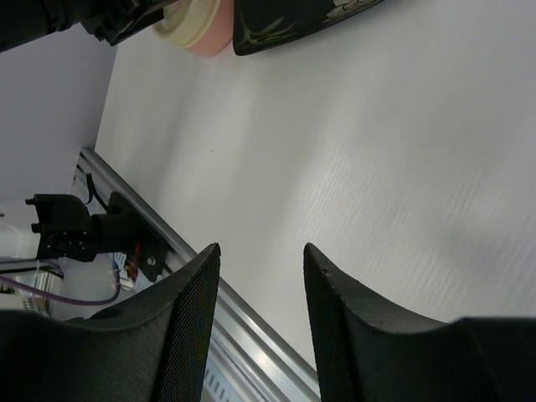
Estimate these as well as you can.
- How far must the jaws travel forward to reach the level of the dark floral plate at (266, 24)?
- Estimated 0.297 m.
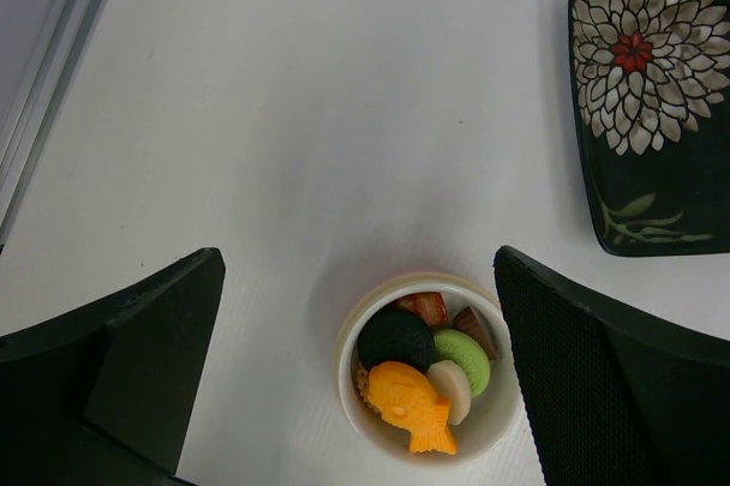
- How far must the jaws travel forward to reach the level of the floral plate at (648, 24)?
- Estimated 0.219 m.
